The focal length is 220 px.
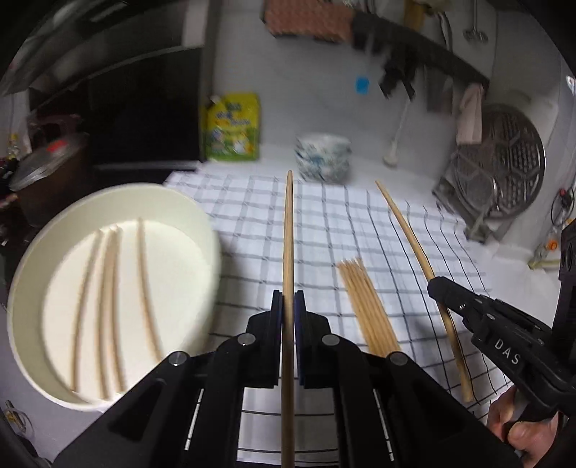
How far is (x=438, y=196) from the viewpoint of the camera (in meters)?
0.543

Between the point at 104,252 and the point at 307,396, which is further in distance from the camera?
the point at 104,252

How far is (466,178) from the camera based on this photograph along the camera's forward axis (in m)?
0.426

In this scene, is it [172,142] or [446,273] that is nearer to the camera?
[446,273]

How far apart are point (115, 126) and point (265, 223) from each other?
500 millimetres

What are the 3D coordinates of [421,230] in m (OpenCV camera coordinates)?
(0.280, -0.022, 0.401)

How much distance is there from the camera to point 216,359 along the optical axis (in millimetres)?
66

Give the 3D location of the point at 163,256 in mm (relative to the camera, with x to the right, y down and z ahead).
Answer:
(-154, 18, 242)

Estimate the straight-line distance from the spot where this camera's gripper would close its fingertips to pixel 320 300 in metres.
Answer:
0.139

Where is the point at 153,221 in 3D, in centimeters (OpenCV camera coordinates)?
(-19.7, -3.0, 27.9)

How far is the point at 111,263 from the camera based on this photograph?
0.697 feet

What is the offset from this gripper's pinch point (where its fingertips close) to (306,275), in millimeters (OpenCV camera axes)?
(25, 10, 154)

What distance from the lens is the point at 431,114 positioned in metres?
0.420

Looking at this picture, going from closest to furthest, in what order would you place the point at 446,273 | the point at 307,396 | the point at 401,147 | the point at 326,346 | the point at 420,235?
1. the point at 326,346
2. the point at 307,396
3. the point at 446,273
4. the point at 420,235
5. the point at 401,147

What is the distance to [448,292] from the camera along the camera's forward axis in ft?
0.433

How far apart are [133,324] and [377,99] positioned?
623mm

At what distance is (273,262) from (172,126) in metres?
0.404

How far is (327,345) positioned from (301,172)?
1.406 ft

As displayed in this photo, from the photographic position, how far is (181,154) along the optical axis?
46.3 centimetres

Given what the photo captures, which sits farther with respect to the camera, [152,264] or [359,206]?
[359,206]

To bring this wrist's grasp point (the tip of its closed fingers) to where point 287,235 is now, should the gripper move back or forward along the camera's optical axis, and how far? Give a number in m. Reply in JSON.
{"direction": "forward", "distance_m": 0.026}

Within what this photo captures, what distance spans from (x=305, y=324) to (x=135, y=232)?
290 mm

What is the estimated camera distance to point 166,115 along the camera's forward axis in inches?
15.36

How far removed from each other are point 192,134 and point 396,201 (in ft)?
1.563

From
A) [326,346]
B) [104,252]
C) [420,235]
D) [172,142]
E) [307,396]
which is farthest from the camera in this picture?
[172,142]

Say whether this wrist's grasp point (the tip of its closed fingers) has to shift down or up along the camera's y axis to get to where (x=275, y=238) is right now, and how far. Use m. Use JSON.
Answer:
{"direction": "up", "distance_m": 0.039}

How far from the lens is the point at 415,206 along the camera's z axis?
1.370 feet
